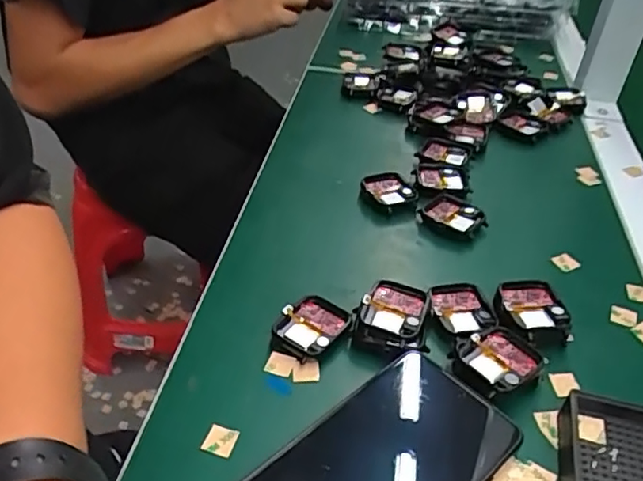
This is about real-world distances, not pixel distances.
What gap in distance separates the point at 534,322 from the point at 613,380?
0.196ft

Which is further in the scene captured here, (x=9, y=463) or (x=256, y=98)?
(x=256, y=98)

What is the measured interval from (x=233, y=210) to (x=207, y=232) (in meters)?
0.070

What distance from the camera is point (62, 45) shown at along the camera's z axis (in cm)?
72.0

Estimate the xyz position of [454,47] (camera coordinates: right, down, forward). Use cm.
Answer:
(15.1, -21.9, 67.3)

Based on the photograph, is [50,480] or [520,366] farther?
[520,366]

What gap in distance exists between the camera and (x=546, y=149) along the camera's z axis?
1.804 feet

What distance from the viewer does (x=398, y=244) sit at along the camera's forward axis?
0.440 metres

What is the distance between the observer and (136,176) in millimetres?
887

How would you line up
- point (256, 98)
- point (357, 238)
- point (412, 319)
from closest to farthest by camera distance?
point (412, 319) < point (357, 238) < point (256, 98)

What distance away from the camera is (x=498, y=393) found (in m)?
0.315

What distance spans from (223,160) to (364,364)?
0.530 meters

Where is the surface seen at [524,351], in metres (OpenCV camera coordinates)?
(0.116, 0.064, 0.339)

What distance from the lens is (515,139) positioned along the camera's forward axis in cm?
57.1

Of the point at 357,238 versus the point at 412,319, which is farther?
the point at 357,238

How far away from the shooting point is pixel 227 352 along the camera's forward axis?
35.5 cm

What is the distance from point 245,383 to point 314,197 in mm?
199

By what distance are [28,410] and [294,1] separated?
26.02 inches

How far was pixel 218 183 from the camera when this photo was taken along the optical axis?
2.809 ft

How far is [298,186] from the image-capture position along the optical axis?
1.671ft

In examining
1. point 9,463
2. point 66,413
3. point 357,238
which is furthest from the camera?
point 357,238

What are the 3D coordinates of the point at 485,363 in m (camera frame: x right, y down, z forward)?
(0.092, 0.069, 0.332)

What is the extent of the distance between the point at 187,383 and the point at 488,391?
167 millimetres
